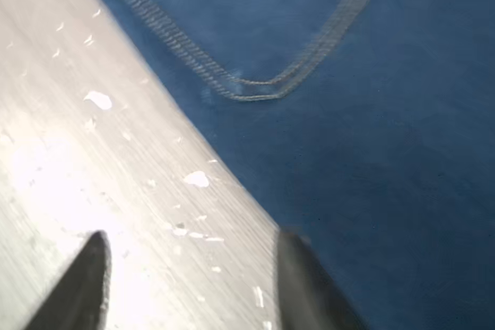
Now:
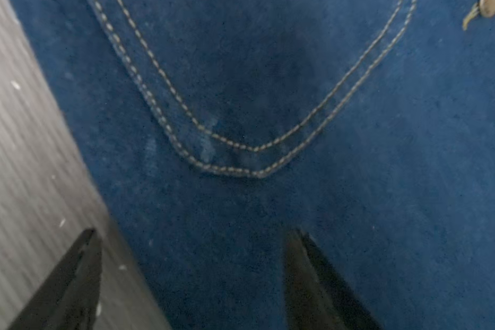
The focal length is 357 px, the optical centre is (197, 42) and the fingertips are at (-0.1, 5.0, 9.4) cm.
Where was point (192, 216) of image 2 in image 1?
[239, 124]
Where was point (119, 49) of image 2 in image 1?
[177, 51]
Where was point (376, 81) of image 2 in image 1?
[365, 22]
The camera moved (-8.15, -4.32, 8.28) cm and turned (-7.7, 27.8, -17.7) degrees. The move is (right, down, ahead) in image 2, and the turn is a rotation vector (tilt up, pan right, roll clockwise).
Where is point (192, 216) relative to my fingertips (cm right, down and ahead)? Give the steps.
Match in image 1: (239, 124)
Lens distortion: small
Without the rotation = (239, 124) rotated by (7.7, -27.8, 17.7) degrees = (41, 60)
Shift in y = 60 - 216 = -156 px
Pixels from centre = 60 - 42 = 18 px
Depth = (focal length * move down - pixels from centre * move ahead) / shift = (357 * (-4.32) - 18 * 8.28) / (-156) = (-1542.24 - 149.04) / (-156) = -1691.28 / (-156) = 10.8 cm
Right of the camera ~ -0.1 cm
Down from the camera ~ 4.9 cm
Offset = (right, down, depth) - fingertips = (-0.1, 4.9, 10.8) - (-0.1, 5.0, 9.4) = (0.0, -0.1, 1.4) cm
Between the fingers? maybe
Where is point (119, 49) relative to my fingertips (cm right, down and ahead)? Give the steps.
Match in image 1: (177, 51)
Lens distortion: small
Without the rotation = (177, 51) rotated by (7.7, -27.8, 17.7) degrees = (-9, -38)
Shift in x = -9 - 119 = -128 px
Pixels from centre = -9 - 197 = -206 px
Depth = (focal length * move right - pixels from centre * move ahead) / shift = (357 * (-8.15) - (-206) * 8.28) / (-128) = (-2909.55 - (-1705.68)) / (-128) = -1203.87 / (-128) = 9.4 cm
Right of the camera = (x - centre x) * depth / focal length = (119 - 197) * 9.4 / 357 = -2.1 cm
Down from the camera = (y - centre y) * depth / focal length = (49 - 42) * 9.4 / 357 = 0.2 cm
Offset = (right, down, depth) - fingertips = (-2.1, 0.2, 9.4) - (-0.1, 5.0, 9.4) = (-2.0, -4.8, 0.0) cm
Between the fingers? no
